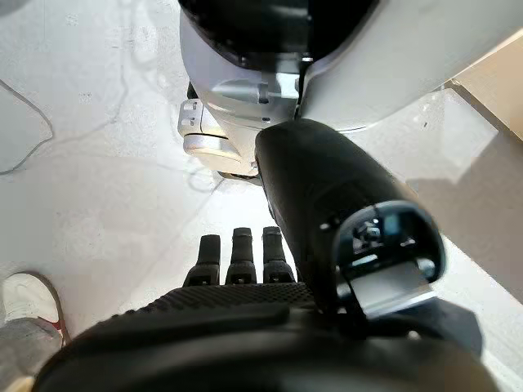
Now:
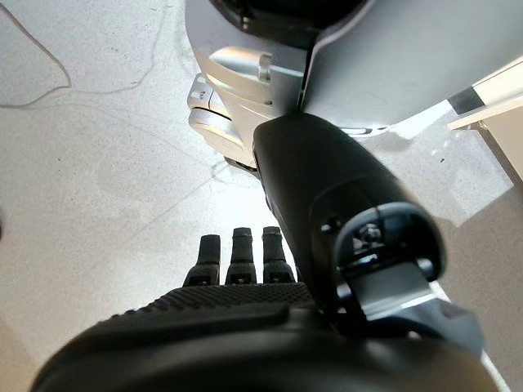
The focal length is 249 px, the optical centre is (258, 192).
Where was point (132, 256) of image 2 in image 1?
[152, 288]
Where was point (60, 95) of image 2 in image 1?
[44, 151]
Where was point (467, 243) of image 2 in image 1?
[468, 197]
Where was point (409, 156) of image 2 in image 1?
[393, 128]
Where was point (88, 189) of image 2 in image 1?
[94, 234]
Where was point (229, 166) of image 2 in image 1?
[224, 179]
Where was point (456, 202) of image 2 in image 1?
[448, 161]
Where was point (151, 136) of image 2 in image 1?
[143, 169]
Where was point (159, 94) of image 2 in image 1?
[141, 126]
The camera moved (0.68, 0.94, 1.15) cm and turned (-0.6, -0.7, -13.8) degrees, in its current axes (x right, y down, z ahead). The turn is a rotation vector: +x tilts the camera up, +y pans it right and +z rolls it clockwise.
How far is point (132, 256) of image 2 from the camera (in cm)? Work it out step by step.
Same point in image 1: (152, 288)
Lens distortion: small
Without the rotation = (152, 288) rotated by (0.6, 0.7, 13.8) degrees = (137, 257)
Shift in x = 137 − 132 = 5 px, too small to triangulate
Depth by eye ≈ 72.7 cm
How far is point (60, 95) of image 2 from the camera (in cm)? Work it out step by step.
Same point in image 1: (44, 151)
Lens distortion: small
Without the rotation = (44, 151) rotated by (0.6, 0.7, 13.8) degrees = (65, 100)
Shift in x = 65 − 60 = 5 px, too small to triangulate
Depth by eye ≈ 72.4 cm
